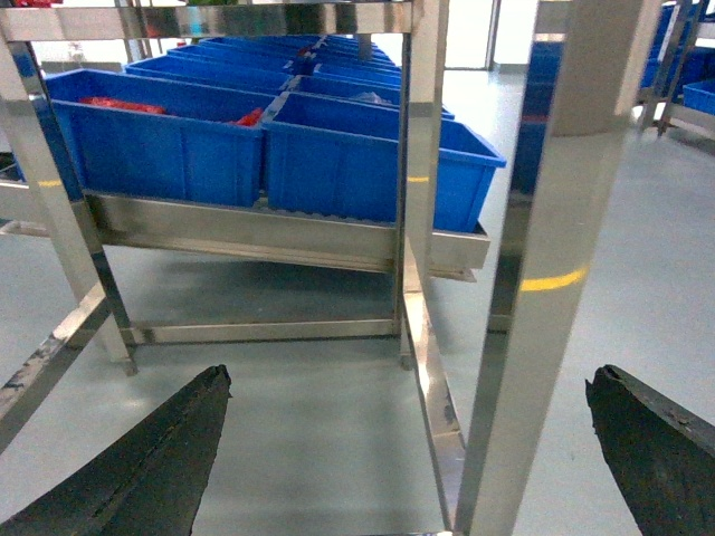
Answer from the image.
Looking at this photo, is point (x=511, y=432) or point (x=75, y=229) farther from where the picture was taken?
Probably point (x=75, y=229).
Need depth of point (x=421, y=376) from the camera. I need it in centimetres.
It's about 64 cm away.
Would point (x=428, y=183) be more than 30 cm from the camera in this shot?
yes
Q: distance between point (x=75, y=229) and point (x=511, y=432)? I need it in centimetres.
It's about 75 cm.
If you measured straight from point (x=107, y=314) to point (x=421, y=376) with a ruler, what would you get? I need it in centimetres.
Close to 58 cm.
Distance of point (x=92, y=297) from the lens? I need it in centimetres.
It's about 80 cm away.
